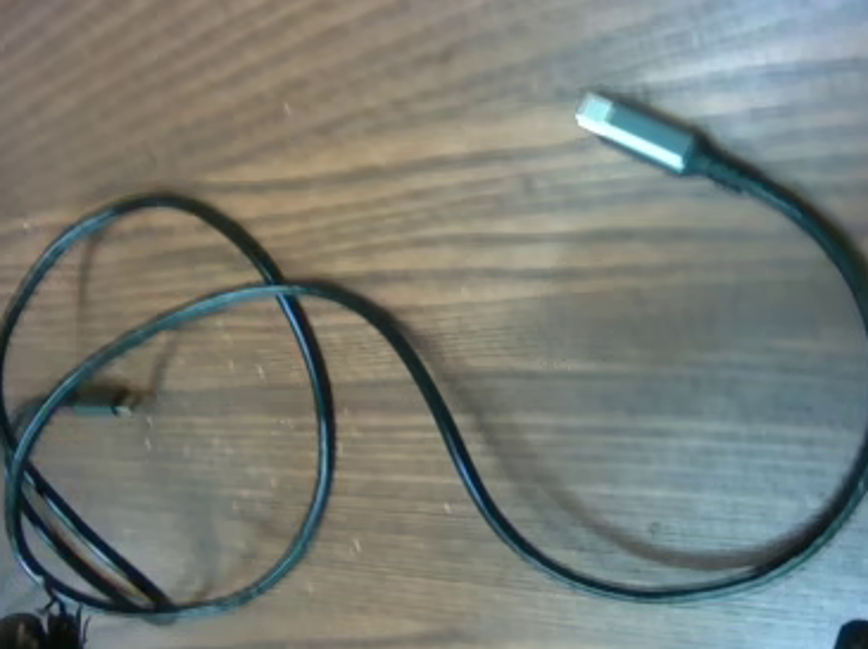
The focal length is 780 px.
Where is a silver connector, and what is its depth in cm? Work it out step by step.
Pixel: (643, 131)
Opposite edges: (582, 106), (695, 156)
Span in the image = √((695 − 582)² + (156 − 106)²) = 124 px
Real span ≈ 2.9 cm
Depth = focal length × real span / span in the image = 780 × 2.9 / 124 = 18.2 cm
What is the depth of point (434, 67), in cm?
20.6
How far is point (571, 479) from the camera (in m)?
0.23
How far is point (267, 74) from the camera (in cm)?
22.9
